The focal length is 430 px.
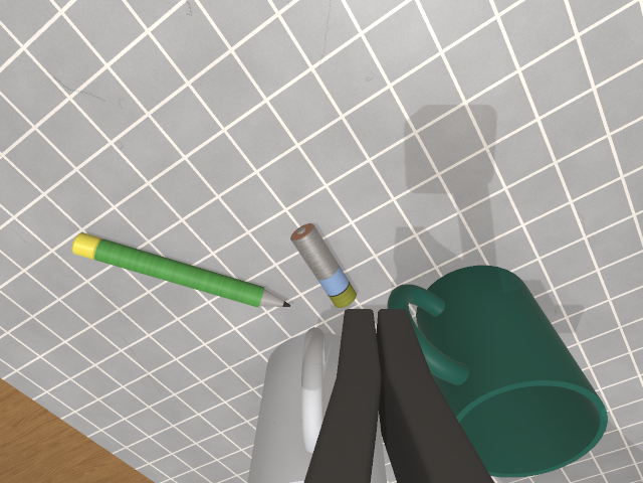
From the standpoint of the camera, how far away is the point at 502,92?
0.190 metres

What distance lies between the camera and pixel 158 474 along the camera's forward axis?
1.143 ft

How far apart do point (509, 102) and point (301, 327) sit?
0.167m

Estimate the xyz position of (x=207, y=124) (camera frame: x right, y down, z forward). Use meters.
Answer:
(-0.053, -0.055, 0.199)

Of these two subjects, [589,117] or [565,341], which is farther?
[565,341]

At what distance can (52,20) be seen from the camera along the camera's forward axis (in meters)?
0.178

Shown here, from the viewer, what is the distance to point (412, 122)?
0.647ft

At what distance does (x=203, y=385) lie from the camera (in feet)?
0.960

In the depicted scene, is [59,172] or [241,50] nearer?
[241,50]

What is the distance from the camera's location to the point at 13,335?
0.271m

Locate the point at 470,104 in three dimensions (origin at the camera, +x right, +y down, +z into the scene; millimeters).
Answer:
(68, -62, 193)

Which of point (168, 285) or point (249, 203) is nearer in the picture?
point (249, 203)

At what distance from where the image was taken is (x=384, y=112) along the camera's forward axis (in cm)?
19.5

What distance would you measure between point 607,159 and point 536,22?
0.076m

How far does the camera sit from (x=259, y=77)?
18.8cm

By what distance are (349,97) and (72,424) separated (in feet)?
1.011

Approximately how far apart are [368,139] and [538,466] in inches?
6.85
